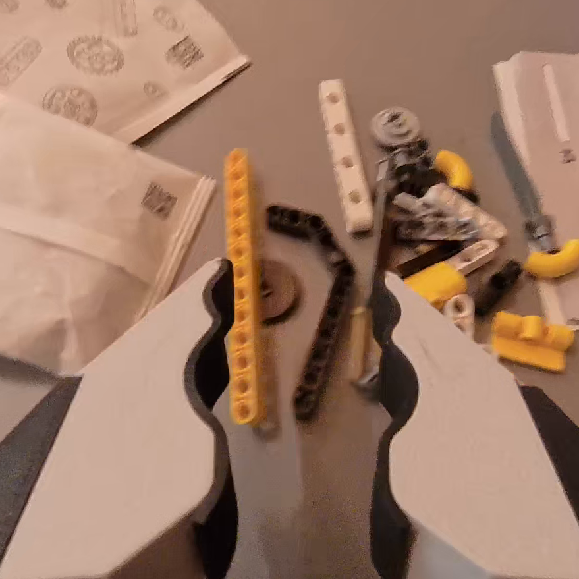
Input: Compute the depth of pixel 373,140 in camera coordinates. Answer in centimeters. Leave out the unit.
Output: 21.9
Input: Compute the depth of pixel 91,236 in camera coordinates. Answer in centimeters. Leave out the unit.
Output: 18.2
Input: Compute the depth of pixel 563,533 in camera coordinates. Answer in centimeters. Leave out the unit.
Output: 6.5
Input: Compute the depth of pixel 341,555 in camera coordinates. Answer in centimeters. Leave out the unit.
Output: 15.0
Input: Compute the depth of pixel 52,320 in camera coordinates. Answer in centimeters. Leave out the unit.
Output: 16.7
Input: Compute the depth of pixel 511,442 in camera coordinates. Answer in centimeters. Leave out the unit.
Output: 7.9
